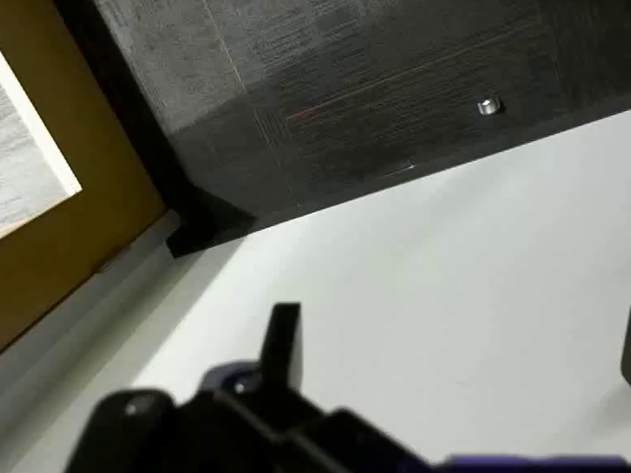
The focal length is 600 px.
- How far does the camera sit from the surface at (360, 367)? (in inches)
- Its depth is about 28.4 in.
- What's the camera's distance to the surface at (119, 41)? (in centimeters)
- I'd say 144.9 cm.
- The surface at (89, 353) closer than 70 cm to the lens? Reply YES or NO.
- NO
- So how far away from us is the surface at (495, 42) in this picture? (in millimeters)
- The camera is 1231 mm from the surface at (495, 42).
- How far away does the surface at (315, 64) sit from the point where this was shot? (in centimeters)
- 134.3 cm from the camera.
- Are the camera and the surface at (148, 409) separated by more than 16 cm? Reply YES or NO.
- NO
